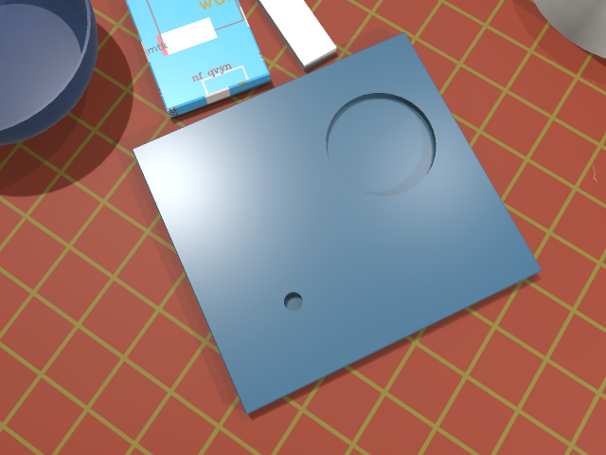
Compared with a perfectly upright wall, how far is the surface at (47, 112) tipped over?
2°
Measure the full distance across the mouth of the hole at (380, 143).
5cm
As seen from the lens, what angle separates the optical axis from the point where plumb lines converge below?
14°
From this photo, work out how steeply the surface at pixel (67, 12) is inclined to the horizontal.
46°
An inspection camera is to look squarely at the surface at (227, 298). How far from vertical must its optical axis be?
0°
